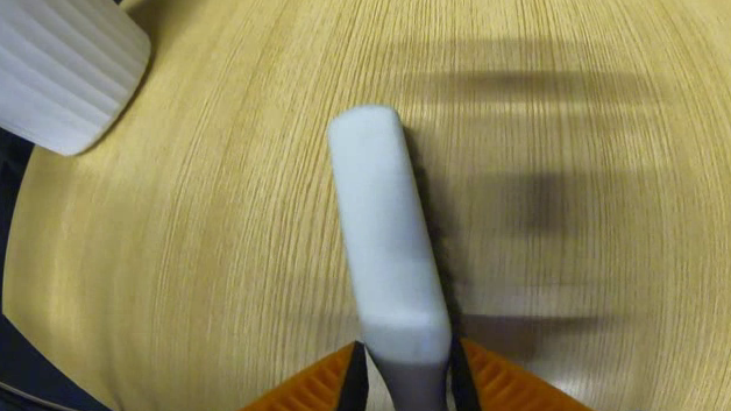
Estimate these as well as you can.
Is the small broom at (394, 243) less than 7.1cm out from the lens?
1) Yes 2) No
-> 2) No
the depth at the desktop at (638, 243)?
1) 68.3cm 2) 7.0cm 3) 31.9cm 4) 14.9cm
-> 4) 14.9cm
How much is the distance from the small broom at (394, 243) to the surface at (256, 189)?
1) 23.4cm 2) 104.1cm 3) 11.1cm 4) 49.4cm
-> 3) 11.1cm
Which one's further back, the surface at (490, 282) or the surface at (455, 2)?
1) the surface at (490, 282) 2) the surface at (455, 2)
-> 2) the surface at (455, 2)
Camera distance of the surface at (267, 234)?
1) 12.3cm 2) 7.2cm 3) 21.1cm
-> 3) 21.1cm
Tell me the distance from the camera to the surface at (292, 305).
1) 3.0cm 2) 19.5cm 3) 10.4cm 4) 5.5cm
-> 2) 19.5cm
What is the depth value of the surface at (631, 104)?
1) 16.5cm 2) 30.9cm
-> 1) 16.5cm
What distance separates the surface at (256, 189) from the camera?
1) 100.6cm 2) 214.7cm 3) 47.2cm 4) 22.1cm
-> 4) 22.1cm
